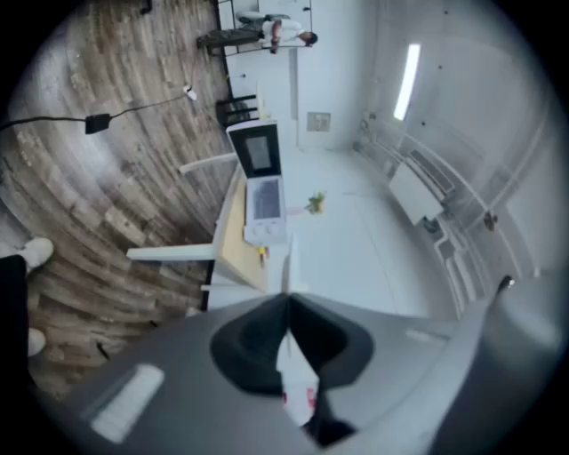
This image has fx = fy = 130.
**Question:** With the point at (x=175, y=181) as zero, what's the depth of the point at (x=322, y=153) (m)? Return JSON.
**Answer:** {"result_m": 1.91}

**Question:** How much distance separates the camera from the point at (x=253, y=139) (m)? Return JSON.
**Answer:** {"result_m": 0.59}

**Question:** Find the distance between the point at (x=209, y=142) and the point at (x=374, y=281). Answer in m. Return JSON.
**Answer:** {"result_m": 2.81}

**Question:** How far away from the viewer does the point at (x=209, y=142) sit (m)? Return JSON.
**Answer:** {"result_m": 1.55}

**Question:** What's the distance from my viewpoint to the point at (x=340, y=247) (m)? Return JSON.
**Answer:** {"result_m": 1.59}

